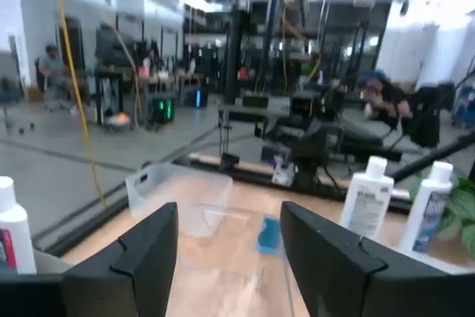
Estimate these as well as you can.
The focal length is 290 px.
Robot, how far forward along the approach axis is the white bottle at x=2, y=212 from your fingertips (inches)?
5.9 inches
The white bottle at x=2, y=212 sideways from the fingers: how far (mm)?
left by 210 millimeters
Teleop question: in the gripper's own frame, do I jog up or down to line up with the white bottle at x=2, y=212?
down
